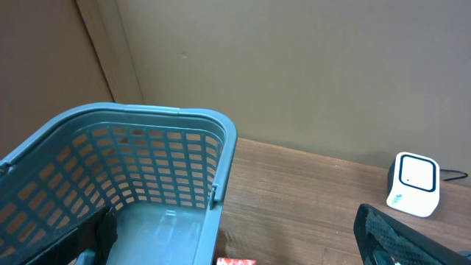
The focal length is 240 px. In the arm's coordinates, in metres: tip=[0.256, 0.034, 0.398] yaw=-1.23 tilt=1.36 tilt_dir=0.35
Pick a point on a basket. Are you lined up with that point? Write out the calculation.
Basket: pixel (116, 155)
Going straight down, the gripper lands: below the image
Error right in the image ≈ -0.235 m
Error up in the image ≈ 0.280 m
Image right, in the arm's axes = (cos(yaw), sin(yaw)) = (cos(-1.23), sin(-1.23)) = (0.334, -0.942)
Image up, in the arm's axes = (-sin(yaw), cos(yaw)) = (0.942, 0.334)
Move = error right * image right + error up * image up = -0.235 * (0.334, -0.942) + 0.280 * (0.942, 0.334) = (0.185, 0.315) m
New position = tip + move = (0.256, 0.034) + (0.185, 0.315) = (0.441, 0.349) m
Distance to move = sqrt(0.185^2 + 0.315^2) = 0.365 m
Lined up (within 0.02 m)? 0.365 >= 0.02, so no
